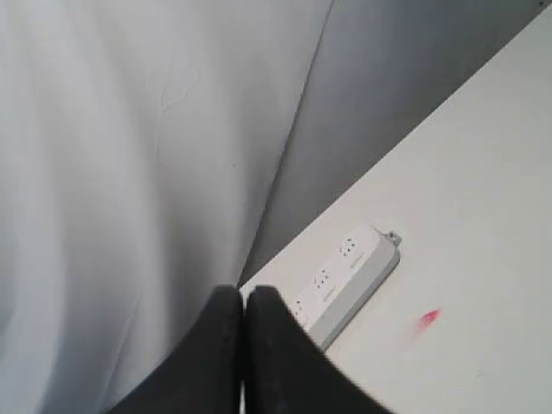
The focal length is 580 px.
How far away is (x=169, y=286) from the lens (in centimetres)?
123.0

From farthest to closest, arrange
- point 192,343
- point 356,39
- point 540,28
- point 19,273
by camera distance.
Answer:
point 19,273 > point 356,39 > point 540,28 > point 192,343

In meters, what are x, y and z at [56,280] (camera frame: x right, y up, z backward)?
(-0.458, -0.153, -1.191)

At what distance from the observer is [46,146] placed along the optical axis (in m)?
1.035

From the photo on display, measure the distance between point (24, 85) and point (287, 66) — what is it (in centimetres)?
45.5

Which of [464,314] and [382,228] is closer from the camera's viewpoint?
[464,314]

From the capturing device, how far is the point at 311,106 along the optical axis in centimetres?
101.9

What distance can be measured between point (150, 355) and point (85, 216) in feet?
1.295

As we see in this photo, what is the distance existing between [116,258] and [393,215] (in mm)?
709

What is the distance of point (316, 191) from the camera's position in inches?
43.42

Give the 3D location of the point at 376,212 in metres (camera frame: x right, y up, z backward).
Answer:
(0.112, -0.006, -0.661)

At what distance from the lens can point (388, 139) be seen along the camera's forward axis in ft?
3.414

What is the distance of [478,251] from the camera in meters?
0.484

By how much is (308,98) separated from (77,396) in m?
0.909

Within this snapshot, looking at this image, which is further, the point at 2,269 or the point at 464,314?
the point at 2,269

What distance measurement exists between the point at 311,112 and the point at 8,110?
537 mm

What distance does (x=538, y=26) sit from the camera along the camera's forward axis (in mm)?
627

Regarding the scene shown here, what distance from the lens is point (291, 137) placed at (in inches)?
41.34

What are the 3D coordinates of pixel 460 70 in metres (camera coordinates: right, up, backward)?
(0.300, 0.224, -0.975)

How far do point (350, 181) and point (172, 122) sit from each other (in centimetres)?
34.5

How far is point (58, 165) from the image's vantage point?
1.054 meters

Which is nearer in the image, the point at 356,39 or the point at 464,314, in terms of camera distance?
the point at 464,314

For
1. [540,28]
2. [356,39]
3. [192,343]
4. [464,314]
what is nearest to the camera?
[192,343]
